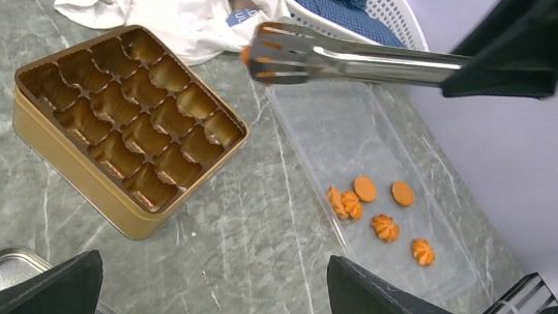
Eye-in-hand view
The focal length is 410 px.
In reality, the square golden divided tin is 18.3 centimetres wide.
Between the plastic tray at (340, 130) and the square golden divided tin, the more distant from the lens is the plastic tray.
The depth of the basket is 80.7 centimetres.
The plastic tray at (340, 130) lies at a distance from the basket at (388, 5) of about 35.5 centimetres.
